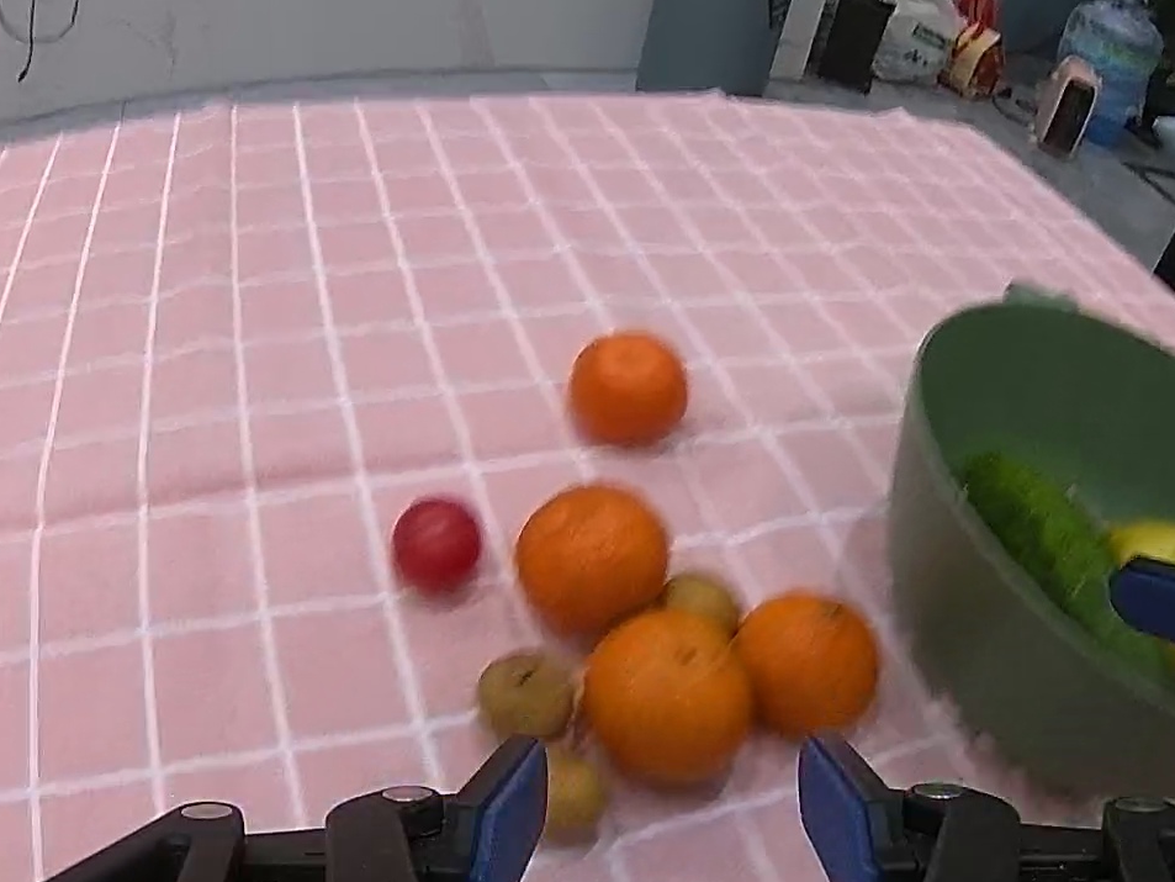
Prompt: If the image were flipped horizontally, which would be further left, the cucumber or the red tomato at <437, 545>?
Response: the cucumber

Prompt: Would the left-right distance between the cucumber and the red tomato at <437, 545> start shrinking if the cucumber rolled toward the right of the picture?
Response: no

